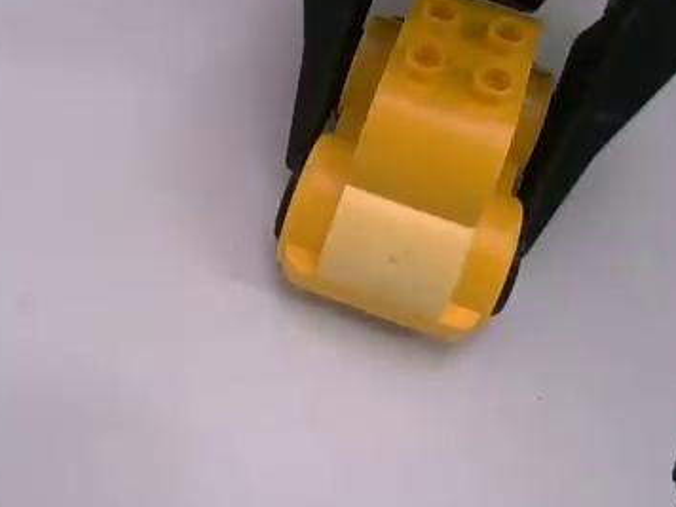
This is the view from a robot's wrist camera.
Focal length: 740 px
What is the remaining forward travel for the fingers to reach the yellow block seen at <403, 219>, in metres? That'd be 0.082 metres.
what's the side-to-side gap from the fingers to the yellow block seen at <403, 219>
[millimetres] 25 millimetres to the right to line up with the yellow block seen at <403, 219>.
